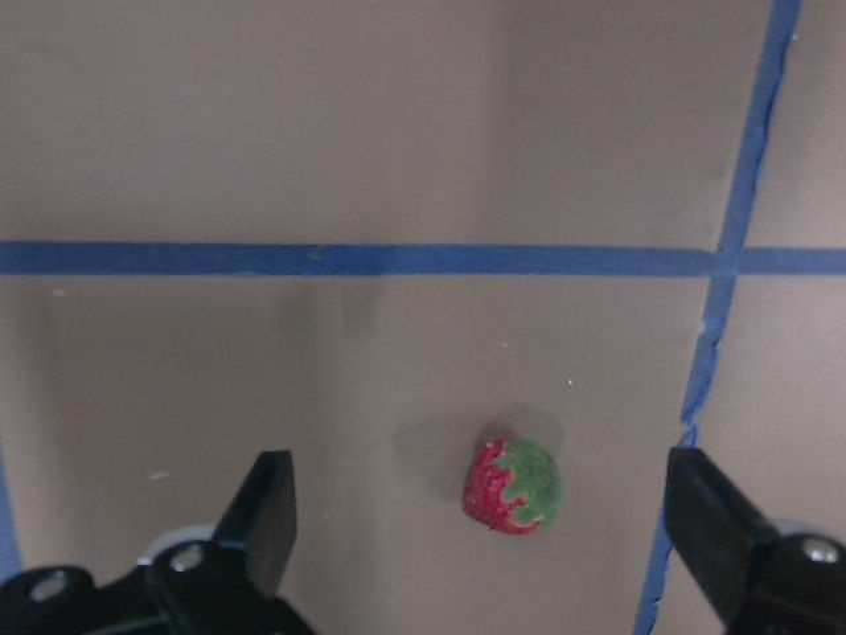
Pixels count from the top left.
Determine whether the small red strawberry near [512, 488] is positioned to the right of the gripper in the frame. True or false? True.
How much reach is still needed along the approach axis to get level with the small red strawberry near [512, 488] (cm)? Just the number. 3.1
